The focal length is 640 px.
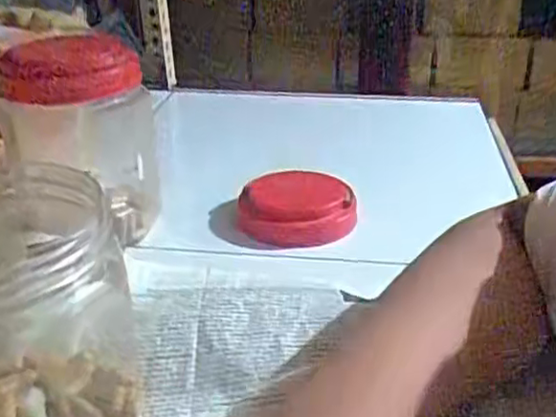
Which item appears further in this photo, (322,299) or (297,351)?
(322,299)

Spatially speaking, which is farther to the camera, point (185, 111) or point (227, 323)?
point (185, 111)

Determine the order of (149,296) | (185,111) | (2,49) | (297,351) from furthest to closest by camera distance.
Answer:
(185,111), (2,49), (149,296), (297,351)

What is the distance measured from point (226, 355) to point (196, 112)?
1.433 feet

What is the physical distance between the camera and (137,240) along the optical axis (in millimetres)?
502

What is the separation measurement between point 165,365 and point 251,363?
0.047 meters

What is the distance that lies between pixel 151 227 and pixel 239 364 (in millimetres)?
193

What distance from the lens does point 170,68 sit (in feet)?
2.875

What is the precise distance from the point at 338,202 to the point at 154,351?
0.218m

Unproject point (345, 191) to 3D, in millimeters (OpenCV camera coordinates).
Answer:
(57, -14, 537)

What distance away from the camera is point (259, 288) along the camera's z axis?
1.314ft

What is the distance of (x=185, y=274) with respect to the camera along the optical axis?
41.0 cm

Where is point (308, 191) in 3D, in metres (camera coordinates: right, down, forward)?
(0.025, -0.014, 0.527)

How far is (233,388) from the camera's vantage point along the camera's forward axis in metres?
0.340

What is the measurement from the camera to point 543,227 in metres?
0.323

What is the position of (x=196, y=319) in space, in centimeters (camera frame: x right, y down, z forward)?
(-4.7, 6.5, 37.5)

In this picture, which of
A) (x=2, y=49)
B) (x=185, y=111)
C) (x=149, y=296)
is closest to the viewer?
(x=149, y=296)

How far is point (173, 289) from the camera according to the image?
1.308ft

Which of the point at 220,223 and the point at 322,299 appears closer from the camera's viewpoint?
the point at 322,299

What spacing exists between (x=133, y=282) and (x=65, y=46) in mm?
187

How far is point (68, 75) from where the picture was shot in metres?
0.486

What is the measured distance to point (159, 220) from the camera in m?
0.520

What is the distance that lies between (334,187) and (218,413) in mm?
258
